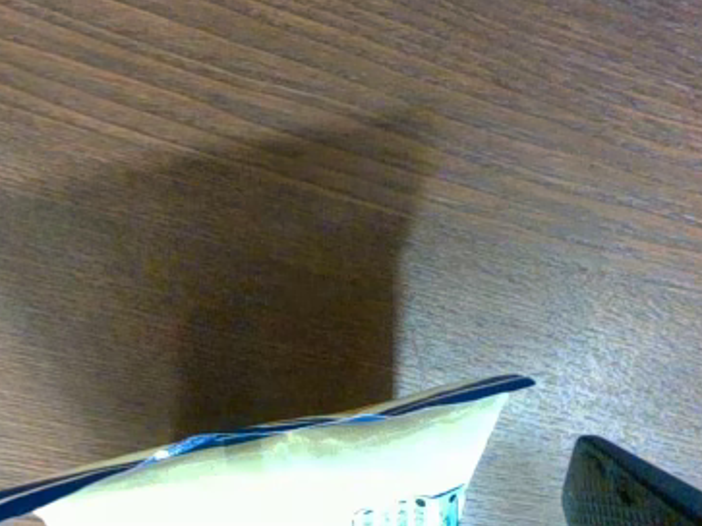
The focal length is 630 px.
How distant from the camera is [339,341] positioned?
0.211 metres

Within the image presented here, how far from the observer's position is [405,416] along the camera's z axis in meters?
0.165

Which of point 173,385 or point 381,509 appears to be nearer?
point 381,509

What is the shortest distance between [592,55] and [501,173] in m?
0.041

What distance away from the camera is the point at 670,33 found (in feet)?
0.625

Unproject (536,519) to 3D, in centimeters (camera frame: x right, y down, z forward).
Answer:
(7.1, 10.0, 25.8)

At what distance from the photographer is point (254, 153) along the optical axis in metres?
0.181

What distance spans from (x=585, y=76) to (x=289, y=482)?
14.1 centimetres

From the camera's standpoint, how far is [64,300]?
188mm

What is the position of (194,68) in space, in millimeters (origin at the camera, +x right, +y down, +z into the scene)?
(-43, -54, 169)

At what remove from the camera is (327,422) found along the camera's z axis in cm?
16.6

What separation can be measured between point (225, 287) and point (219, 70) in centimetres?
6.6

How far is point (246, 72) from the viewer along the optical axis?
0.564 feet

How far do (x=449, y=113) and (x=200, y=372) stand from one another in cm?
11.4

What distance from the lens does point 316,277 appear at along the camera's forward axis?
0.200m

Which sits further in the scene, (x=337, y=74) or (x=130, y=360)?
(x=130, y=360)

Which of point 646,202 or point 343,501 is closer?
point 343,501

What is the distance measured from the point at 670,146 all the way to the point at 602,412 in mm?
98

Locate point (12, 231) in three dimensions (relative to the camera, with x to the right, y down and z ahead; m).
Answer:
(-0.102, -0.010, 0.177)

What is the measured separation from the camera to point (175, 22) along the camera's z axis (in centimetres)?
16.3

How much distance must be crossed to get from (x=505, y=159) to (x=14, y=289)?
156 mm
